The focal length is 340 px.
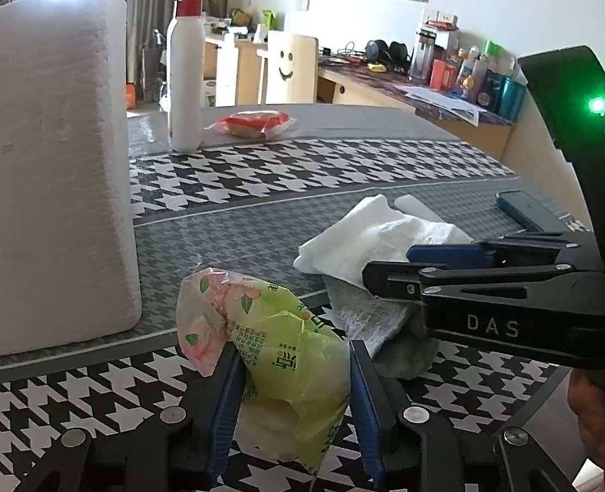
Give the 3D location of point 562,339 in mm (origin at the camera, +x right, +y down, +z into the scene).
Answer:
(78, 27, 77)

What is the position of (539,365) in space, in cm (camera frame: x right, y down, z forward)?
(15.7, 7.6, 17.4)

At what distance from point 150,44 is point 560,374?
3.401 metres

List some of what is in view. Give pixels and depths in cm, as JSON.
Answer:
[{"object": "green tissue pack", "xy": [284, 359], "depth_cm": 9.8}, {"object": "grey cloth", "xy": [371, 320], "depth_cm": 17.3}]

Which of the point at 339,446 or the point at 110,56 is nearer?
the point at 110,56

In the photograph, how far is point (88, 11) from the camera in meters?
0.070

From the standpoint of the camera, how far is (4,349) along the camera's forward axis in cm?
12.2

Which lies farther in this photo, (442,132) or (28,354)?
(442,132)

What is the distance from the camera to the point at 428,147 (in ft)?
1.531

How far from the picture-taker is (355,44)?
1.569m

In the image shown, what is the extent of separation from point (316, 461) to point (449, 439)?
55 mm

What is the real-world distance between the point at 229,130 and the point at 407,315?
31.0 cm

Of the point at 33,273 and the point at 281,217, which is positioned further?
the point at 281,217

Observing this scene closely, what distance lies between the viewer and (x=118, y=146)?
0.126 metres

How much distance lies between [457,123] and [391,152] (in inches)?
18.42

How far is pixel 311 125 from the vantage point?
45.3cm

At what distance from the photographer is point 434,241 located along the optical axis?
0.732 ft

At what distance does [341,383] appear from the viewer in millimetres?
101
